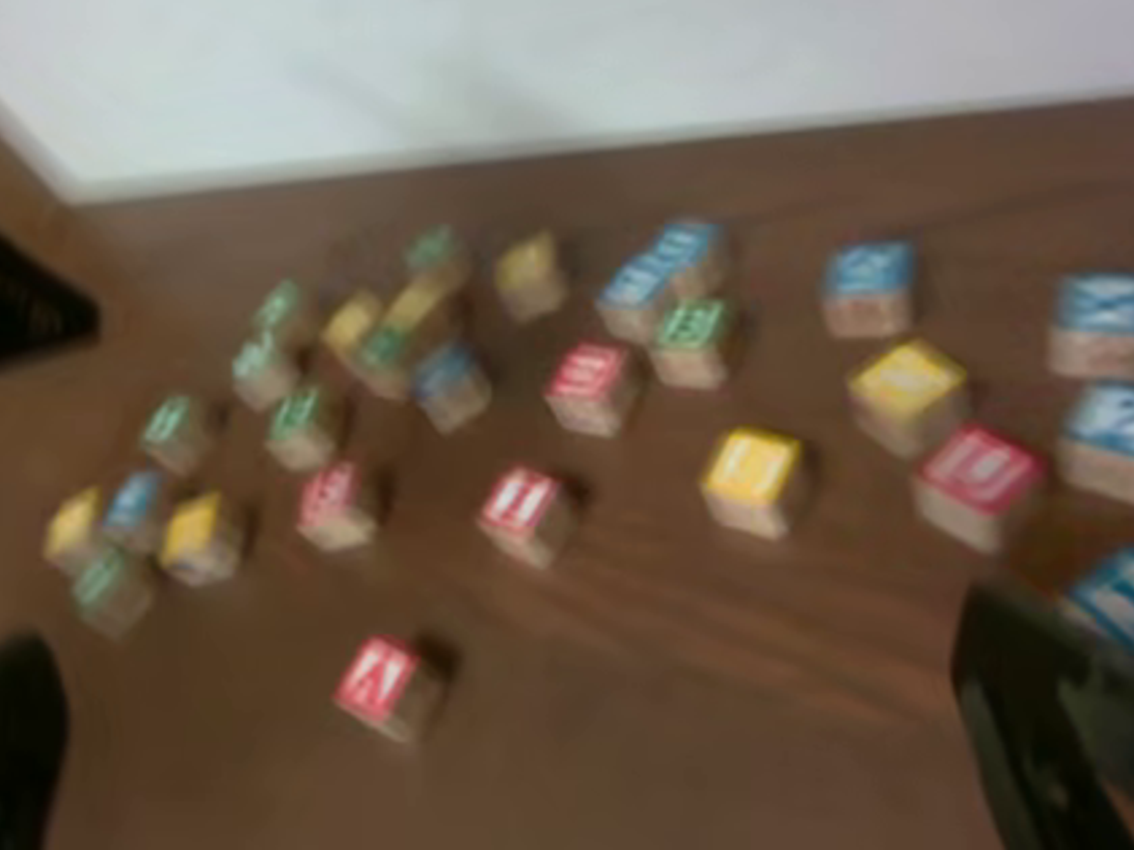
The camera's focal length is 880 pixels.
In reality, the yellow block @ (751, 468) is 3.1 centimetres wide.
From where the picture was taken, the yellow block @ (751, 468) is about 36.9 centimetres away.
